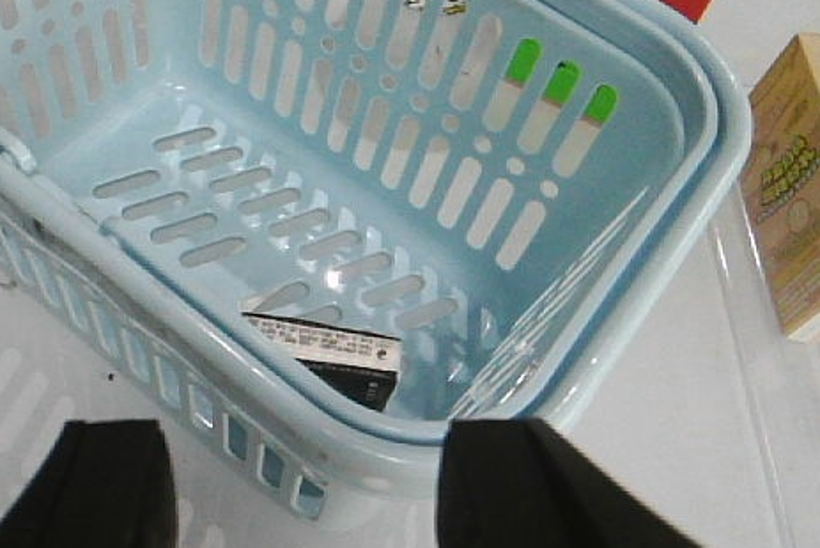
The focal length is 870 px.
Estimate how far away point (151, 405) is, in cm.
42.7
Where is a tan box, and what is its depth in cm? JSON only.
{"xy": [799, 185], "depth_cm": 48.0}
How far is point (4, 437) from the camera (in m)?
0.413
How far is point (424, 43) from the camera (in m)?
0.404
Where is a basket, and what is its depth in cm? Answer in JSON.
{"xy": [209, 86], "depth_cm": 52.5}
